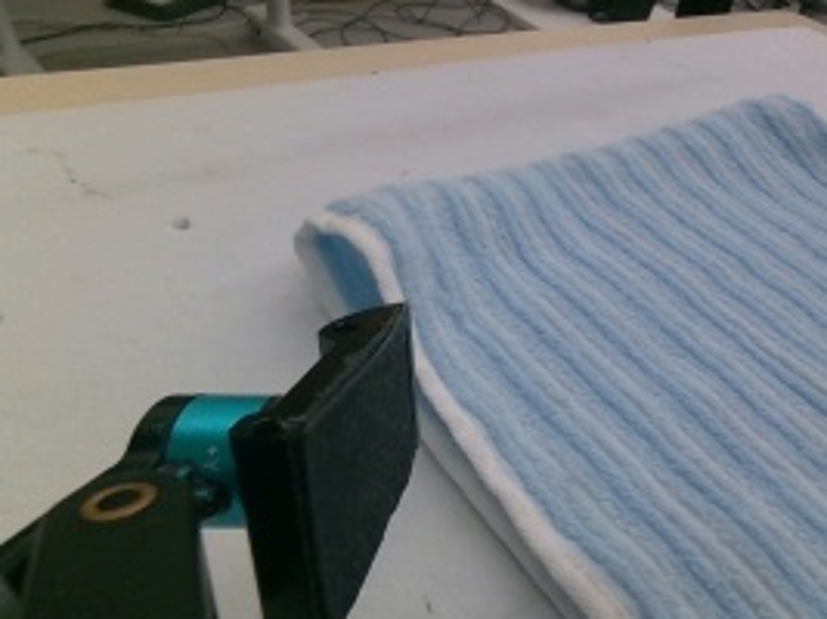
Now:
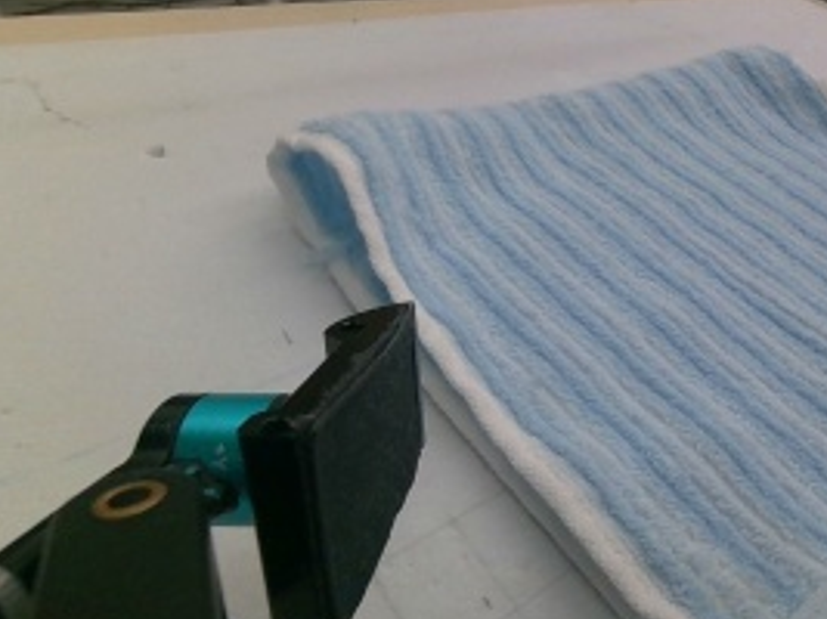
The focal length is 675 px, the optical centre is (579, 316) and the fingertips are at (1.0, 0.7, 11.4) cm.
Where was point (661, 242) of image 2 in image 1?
[690, 314]
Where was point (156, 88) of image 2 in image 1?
[179, 152]
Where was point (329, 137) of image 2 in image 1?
[358, 220]
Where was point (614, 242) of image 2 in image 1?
[643, 316]
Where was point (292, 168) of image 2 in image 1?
[319, 247]
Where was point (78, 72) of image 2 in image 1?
[102, 138]
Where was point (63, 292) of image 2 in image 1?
[90, 384]
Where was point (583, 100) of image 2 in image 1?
[606, 159]
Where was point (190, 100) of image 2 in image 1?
[213, 165]
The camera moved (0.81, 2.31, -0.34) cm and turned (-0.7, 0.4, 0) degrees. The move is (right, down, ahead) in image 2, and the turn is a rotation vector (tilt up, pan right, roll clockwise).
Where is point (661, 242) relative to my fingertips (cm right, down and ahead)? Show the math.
Match in image 1: (690, 314)
Lens distortion: small
Without the rotation = (690, 314) rotated by (0.7, -0.4, 0) degrees = (685, 306)
Shift in y = 306 - 242 = 64 px
Pixels from centre = 306 - 316 = -10 px
Depth = (focal length * move down - pixels from centre * move ahead) / shift = (675 * 2.31 - (-10) * (-0.34)) / 64 = (1559.25 - 3.4) / 64 = 1555.85 / 64 = 24.3 cm
Right of the camera = (x - centre x) * depth / focal length = (661 - 579) * 24.3 / 675 = 3.0 cm
Down from the camera = (y - centre y) * depth / focal length = (242 - 316) * 24.3 / 675 = -2.7 cm
From the fingertips = (right, down, depth) - fingertips = (3.0, -2.7, 24.3) - (1.0, 0.7, 11.4) = (2.0, -3.4, 12.9) cm
Between the fingers? no
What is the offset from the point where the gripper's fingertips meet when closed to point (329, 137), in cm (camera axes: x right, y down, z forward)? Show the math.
Match in image 1: (358, 220)
Lens distortion: small
Without the rotation = (358, 220) rotated by (0.7, -0.4, 0) degrees = (352, 211)
Shift in y = 211 - 137 = 74 px
Pixels from centre = 211 - 316 = -105 px
Depth = (focal length * move down - pixels from centre * move ahead) / shift = (675 * 2.31 - (-105) * (-0.34)) / 74 = (1559.25 - 35.7) / 74 = 1523.55 / 74 = 20.6 cm
Right of the camera = (x - centre x) * depth / focal length = (329 - 579) * 20.6 / 675 = -7.6 cm
Down from the camera = (y - centre y) * depth / focal length = (137 - 316) * 20.6 / 675 = -5.5 cm
From the fingertips = (right, down, depth) - fingertips = (-7.6, -5.5, 20.6) - (1.0, 0.7, 11.4) = (-8.6, -6.2, 9.2) cm
Between the fingers? no
